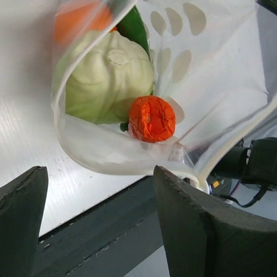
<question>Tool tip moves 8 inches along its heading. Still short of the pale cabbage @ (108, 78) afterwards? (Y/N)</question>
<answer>N</answer>
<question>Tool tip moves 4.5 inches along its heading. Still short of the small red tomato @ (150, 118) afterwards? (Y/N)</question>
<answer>N</answer>
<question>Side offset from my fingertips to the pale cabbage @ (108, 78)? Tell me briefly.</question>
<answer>Should be 0.3 inches to the right.</answer>
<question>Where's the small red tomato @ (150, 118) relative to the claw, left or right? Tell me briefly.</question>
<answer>Should be right.</answer>
